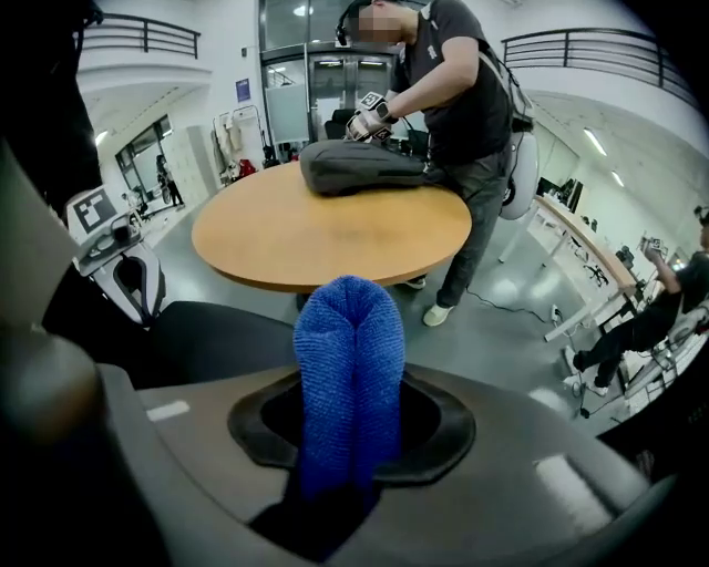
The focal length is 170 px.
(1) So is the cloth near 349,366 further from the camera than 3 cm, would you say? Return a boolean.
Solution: True
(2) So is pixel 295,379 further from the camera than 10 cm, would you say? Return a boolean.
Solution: False
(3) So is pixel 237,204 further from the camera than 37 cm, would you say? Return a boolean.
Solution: True
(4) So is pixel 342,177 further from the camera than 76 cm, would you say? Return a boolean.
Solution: False
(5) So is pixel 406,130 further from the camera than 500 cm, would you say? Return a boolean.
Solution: False
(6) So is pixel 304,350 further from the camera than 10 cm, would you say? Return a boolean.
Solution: False
